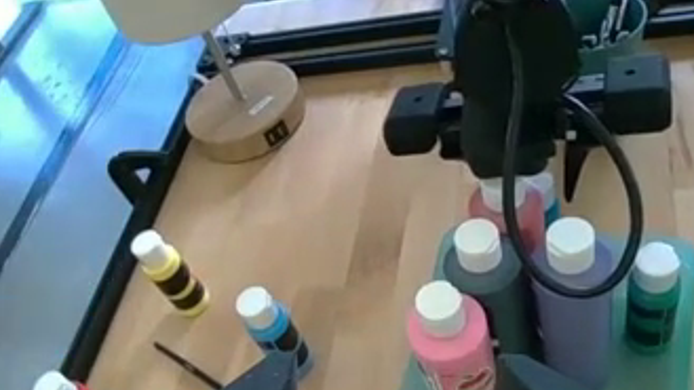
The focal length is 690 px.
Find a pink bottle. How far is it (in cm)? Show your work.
Position in the image: (448, 327)
Opposite edges: (424, 373), (492, 351)
Size in pixels = sqrt((492 - 424)^2 + (373 - 351)^2) = 71 px
Actual size ≈ 4.4 cm
Distance from the camera = focal length * actual size / size in pixels = 690 * 4.4 / 71 = 42.8 cm
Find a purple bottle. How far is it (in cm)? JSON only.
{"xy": [574, 258], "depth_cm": 39.2}
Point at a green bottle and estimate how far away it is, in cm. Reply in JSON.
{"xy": [654, 277], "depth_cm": 43.7}
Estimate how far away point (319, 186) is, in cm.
71.8
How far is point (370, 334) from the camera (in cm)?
59.3
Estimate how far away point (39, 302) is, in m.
1.987
